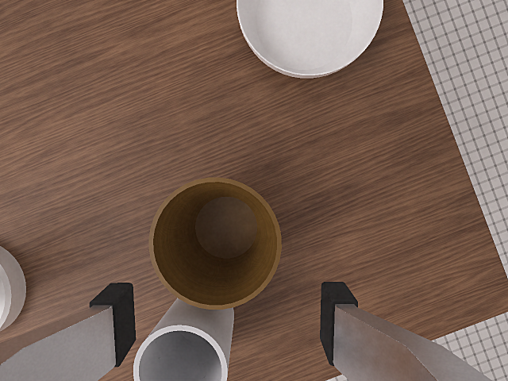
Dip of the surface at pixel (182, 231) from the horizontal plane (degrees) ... 80°
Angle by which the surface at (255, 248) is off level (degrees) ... 79°
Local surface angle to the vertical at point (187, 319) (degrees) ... 1°
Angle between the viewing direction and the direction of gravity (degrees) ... 2°
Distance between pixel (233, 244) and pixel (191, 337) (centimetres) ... 9cm
